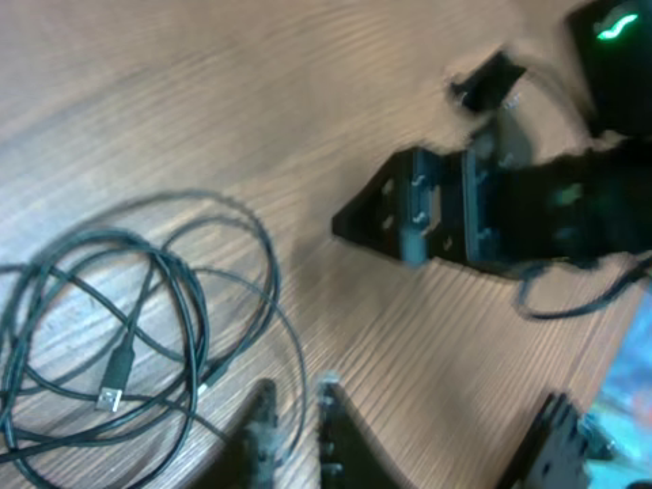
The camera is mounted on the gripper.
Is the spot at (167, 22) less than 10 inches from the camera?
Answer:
No
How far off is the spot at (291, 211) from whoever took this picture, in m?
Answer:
0.384 meters
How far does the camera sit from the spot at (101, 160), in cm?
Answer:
31.0 centimeters
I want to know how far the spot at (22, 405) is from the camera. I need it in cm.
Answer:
24.9 centimeters
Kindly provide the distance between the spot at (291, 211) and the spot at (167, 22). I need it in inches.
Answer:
7.6 inches
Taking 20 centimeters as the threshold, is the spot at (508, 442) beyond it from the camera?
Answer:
Yes
